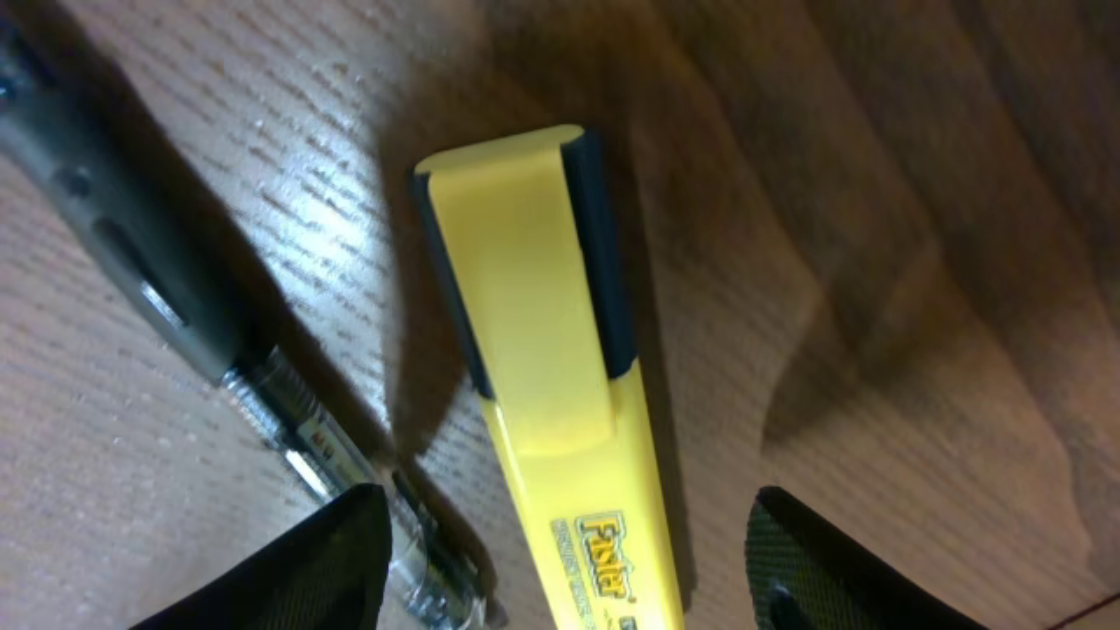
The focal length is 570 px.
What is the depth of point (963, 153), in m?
0.079
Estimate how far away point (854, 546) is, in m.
0.072
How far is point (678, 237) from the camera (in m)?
0.084
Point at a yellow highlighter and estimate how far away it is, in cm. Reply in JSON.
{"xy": [511, 191], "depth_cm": 6.5}
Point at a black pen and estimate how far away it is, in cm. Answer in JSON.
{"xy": [161, 268], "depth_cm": 7.4}
